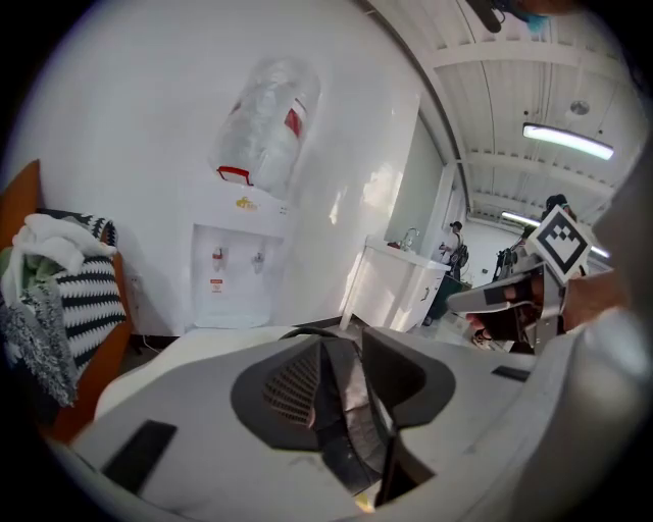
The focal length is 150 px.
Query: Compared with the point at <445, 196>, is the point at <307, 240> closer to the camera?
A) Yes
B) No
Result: A
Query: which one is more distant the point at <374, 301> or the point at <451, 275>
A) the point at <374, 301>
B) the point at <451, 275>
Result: B
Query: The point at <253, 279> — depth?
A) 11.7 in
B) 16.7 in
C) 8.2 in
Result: B
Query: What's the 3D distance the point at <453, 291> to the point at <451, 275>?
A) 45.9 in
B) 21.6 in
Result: A
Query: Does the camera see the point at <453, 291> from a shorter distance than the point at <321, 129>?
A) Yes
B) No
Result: B
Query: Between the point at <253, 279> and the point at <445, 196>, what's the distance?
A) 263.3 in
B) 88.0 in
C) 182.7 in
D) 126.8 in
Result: D
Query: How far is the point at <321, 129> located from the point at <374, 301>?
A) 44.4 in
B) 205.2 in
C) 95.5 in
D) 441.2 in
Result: A
